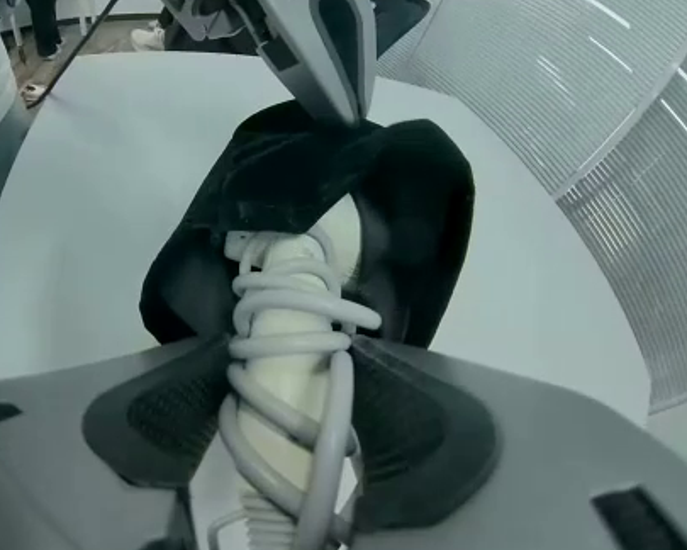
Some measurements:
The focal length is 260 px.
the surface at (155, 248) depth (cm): 15
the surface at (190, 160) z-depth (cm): 19
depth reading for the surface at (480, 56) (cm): 89
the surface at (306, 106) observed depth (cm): 13
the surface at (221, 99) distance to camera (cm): 25
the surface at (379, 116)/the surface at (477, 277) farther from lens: surface at (379, 116)
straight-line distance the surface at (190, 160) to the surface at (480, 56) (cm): 139
